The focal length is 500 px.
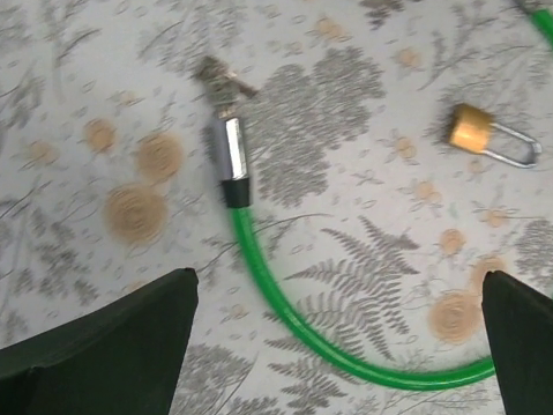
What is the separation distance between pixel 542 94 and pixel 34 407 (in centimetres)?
37.1

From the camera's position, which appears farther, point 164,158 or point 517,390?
point 164,158

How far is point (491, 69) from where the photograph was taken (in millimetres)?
342

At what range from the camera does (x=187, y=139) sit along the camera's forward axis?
340 millimetres

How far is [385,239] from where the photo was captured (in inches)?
13.76

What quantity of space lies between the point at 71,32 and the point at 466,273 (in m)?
0.313

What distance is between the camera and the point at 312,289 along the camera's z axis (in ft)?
1.151

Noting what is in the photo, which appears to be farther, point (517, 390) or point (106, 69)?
point (106, 69)

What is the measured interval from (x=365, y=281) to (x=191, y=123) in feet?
0.531

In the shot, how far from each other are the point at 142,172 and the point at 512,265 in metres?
0.272

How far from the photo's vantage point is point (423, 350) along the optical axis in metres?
0.357

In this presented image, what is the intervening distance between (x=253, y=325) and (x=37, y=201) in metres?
0.161

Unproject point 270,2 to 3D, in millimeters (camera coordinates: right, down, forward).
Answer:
(-3, -136, 335)

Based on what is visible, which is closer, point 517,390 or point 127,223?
point 517,390

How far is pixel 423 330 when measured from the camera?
0.356 meters

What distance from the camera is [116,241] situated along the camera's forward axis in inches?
13.55

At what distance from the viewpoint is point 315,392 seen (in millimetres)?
357

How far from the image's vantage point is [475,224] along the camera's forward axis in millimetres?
350

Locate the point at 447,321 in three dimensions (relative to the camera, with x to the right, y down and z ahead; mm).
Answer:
(128, 85, 356)

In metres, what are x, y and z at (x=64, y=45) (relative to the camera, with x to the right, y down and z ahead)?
(-0.132, -0.102, 0.334)

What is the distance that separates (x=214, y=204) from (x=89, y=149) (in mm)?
86
